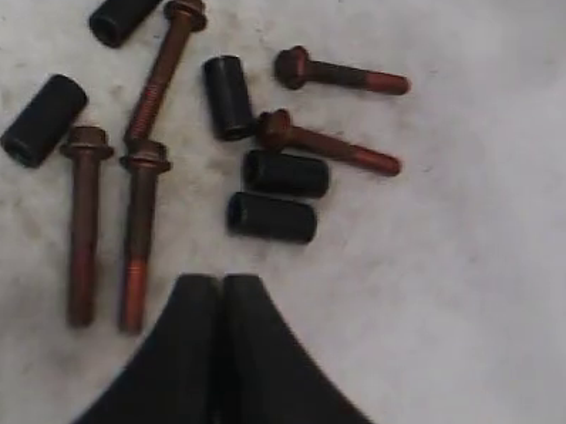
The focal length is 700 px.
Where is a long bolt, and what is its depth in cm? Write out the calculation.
Pixel: (147, 162)
Edges: (145, 316), (146, 141)
Apparent span = √((146 - 145)² + (316 - 141)²) = 175 px
Physical span ≈ 6.3 cm
Depth = focal length · physical span / apparent span = 700 · 6.3 / 175 = 25.2 cm
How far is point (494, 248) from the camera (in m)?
0.319
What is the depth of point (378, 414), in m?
0.275
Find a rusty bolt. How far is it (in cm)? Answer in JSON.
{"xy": [184, 10], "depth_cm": 28.7}
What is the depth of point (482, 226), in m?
0.320
